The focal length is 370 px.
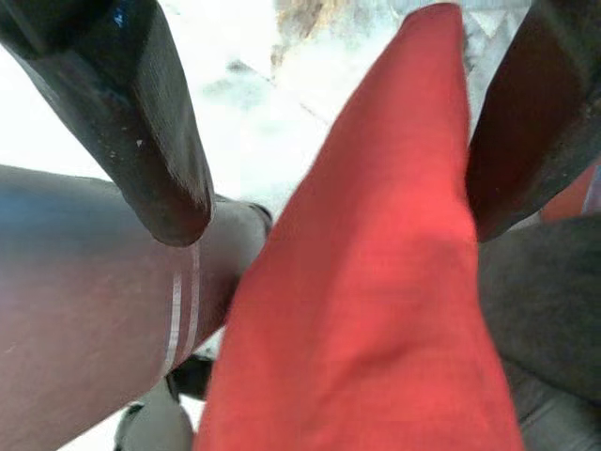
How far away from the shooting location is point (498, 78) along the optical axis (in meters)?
0.077

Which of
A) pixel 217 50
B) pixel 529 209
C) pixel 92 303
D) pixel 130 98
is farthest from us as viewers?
pixel 217 50

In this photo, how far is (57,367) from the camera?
3.56 inches

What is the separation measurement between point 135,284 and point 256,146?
1.842 ft

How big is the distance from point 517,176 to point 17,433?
12.3cm

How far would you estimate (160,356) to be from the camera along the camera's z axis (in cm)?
12.2

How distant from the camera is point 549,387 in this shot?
0.348 meters

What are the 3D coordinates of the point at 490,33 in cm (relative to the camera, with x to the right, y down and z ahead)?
(36.8, -38.3, 71.2)

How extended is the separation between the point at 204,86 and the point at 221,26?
10.8 cm

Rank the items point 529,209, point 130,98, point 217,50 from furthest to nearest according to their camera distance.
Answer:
point 217,50
point 529,209
point 130,98

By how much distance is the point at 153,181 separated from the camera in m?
0.066

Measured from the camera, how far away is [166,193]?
0.070m

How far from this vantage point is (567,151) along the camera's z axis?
0.198 feet

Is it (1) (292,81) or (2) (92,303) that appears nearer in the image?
(2) (92,303)

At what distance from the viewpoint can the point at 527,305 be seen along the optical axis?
444 mm

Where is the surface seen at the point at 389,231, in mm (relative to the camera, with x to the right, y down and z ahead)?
(18, 0, 76)

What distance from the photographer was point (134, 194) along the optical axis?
68 mm

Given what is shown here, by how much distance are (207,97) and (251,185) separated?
0.550 feet

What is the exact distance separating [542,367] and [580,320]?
0.061 metres

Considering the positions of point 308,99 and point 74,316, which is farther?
point 308,99

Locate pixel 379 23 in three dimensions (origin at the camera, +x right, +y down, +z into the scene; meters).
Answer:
(0.142, -0.378, 0.670)

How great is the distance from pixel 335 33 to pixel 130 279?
67.2 centimetres

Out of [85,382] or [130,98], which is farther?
[85,382]
